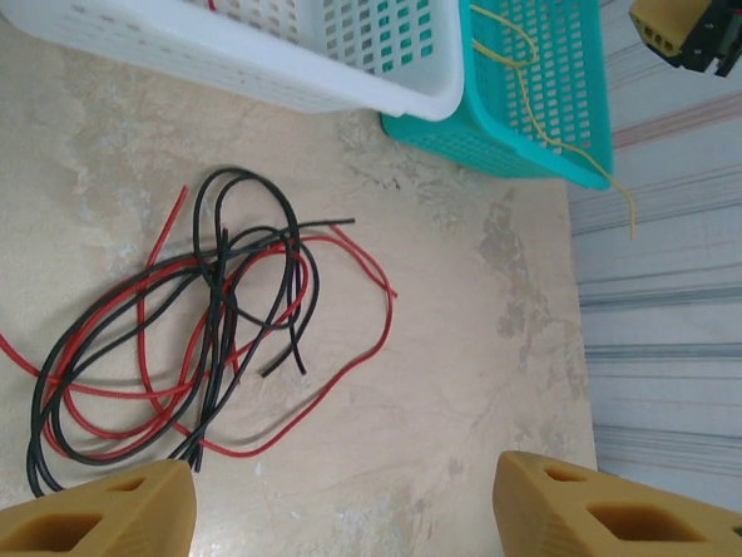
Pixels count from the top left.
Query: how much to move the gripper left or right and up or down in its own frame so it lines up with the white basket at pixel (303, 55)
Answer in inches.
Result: Move the gripper 1 inch to the left and 3 inches up.
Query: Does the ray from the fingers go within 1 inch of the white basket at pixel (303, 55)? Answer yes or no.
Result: No
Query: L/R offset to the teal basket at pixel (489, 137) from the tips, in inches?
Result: About 4 inches to the right, I think.
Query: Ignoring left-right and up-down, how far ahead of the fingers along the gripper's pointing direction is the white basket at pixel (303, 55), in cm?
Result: Approx. 17 centimeters.
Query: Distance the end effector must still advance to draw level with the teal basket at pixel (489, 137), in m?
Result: Close to 0.27 meters.
